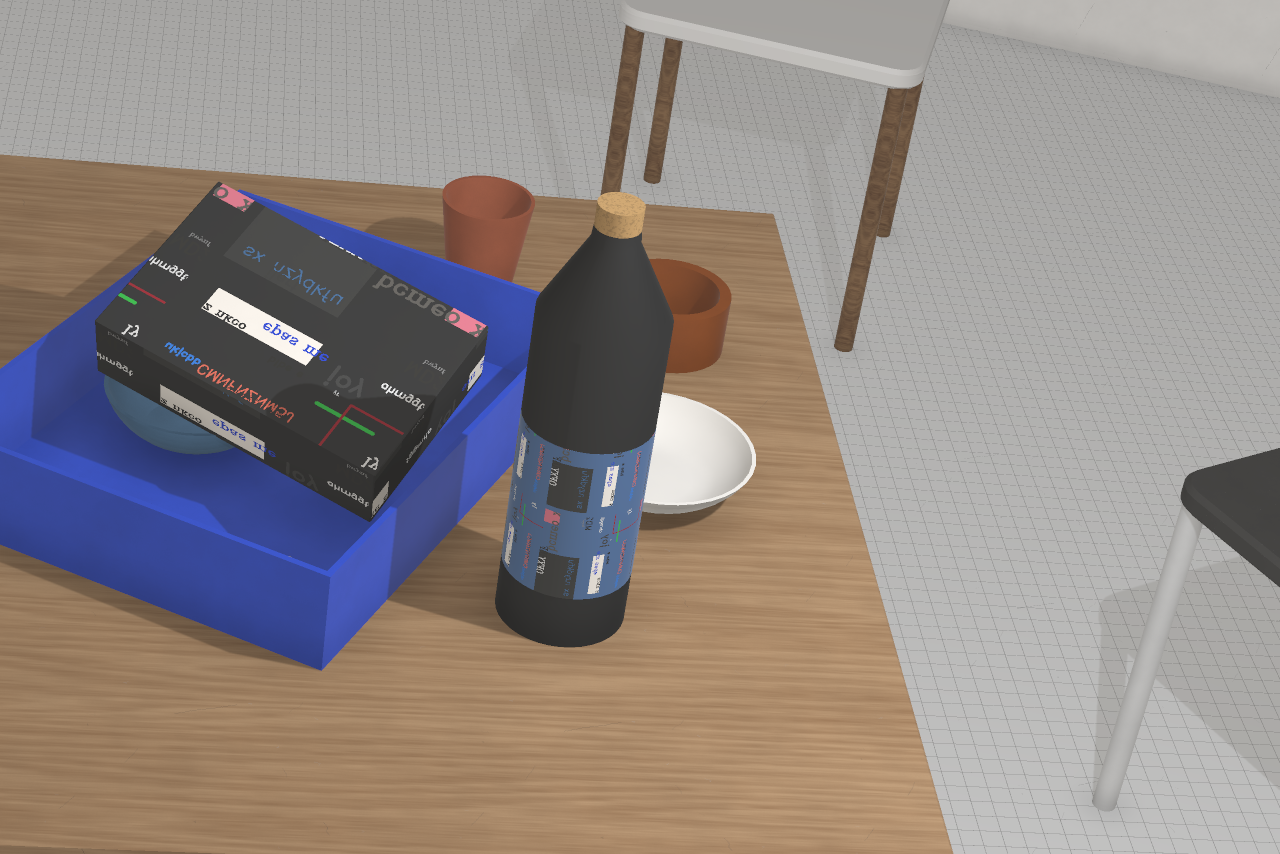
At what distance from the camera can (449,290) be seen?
2.039 metres

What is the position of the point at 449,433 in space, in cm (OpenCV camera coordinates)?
(-13.9, 0.5, 196.7)

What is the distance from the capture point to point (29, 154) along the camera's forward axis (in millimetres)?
4122

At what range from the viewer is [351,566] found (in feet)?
5.612

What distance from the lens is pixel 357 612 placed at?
1749 mm

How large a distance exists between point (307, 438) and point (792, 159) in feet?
9.030

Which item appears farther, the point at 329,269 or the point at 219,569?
the point at 329,269

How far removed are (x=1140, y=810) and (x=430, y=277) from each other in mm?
1470

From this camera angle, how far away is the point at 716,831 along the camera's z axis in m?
1.646

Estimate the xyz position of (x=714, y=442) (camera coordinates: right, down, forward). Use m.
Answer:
(0.055, 0.011, 1.982)

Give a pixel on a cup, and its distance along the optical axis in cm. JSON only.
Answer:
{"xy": [486, 223], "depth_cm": 208.5}

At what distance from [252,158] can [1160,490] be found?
1.498 meters

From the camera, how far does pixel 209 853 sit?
1.571 m

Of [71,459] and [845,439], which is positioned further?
[845,439]

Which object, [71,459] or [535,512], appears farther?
[71,459]

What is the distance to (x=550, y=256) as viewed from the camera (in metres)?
2.213

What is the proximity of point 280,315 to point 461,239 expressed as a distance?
284 mm

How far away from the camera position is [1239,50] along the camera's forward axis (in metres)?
4.925
